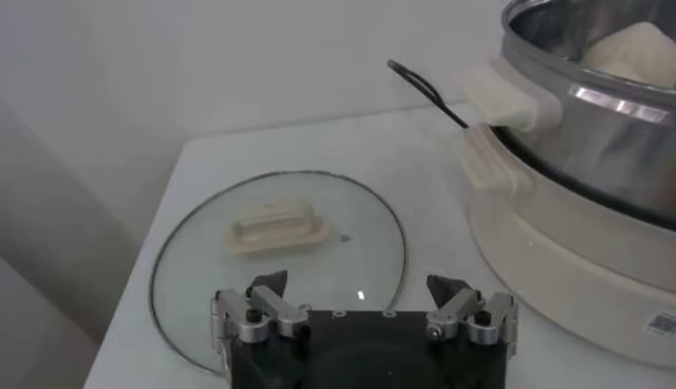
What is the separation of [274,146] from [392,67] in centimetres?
22.3

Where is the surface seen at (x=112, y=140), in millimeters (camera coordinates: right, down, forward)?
(-379, -93, 573)

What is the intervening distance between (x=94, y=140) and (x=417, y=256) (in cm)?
54.9

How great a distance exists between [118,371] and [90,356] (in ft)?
1.619

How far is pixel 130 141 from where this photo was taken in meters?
0.579

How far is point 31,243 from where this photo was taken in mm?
677

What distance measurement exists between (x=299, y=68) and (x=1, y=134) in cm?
47.9

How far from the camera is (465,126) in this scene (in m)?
0.494

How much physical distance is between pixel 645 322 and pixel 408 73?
0.442 metres

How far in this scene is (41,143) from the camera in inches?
22.00

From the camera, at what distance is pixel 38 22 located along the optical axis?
0.460 meters

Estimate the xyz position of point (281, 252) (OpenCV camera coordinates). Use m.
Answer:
(-0.066, 0.063, 0.392)

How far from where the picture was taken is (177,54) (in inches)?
20.07

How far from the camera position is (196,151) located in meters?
0.565

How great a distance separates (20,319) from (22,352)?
5.0 centimetres

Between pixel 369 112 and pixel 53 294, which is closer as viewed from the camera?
pixel 369 112

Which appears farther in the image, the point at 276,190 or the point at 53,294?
the point at 53,294

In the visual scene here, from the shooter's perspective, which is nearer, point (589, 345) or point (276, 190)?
point (589, 345)

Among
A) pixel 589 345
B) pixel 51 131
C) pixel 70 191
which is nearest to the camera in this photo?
pixel 589 345

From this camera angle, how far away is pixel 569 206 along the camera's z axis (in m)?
0.241

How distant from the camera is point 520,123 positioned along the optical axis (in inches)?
8.98

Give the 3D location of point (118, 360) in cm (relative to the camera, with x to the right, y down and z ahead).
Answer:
(-20.3, 15.1, 31.6)

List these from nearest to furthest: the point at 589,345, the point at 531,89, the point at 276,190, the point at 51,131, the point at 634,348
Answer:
the point at 531,89 < the point at 634,348 < the point at 589,345 < the point at 276,190 < the point at 51,131
